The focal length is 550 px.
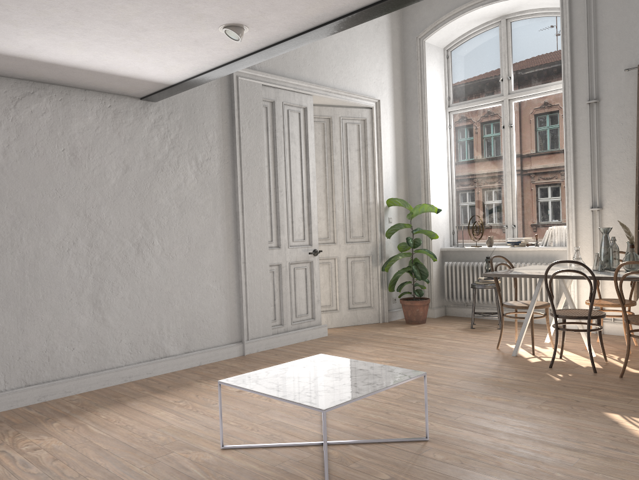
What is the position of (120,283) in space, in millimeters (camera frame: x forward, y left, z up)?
(4743, 1704, -331)

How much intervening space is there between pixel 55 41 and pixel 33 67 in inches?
24.8

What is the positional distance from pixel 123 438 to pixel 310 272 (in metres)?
3.32

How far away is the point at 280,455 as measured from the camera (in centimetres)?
305

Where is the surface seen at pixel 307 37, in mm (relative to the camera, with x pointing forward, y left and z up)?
(3478, 73, 1303)

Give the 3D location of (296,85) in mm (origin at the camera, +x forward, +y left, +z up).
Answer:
(6234, 257, 1794)

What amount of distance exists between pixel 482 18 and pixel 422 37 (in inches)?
31.4

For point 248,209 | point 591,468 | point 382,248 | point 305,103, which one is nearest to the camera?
point 591,468

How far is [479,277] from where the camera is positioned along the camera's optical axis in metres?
7.13

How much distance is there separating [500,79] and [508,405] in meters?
4.90

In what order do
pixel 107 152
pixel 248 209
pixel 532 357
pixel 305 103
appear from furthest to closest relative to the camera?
pixel 305 103, pixel 248 209, pixel 532 357, pixel 107 152

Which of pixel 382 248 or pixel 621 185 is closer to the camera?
pixel 621 185

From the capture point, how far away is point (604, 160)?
19.5 ft

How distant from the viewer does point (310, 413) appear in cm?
374

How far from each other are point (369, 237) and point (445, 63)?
108 inches

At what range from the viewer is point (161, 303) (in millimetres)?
5016

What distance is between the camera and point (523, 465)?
9.22 ft

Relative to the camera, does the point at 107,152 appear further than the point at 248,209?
No

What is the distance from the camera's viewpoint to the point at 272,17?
3173 mm

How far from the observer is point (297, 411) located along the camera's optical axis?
12.4ft

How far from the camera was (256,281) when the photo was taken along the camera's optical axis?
228 inches

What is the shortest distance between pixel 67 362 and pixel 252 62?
9.04 feet
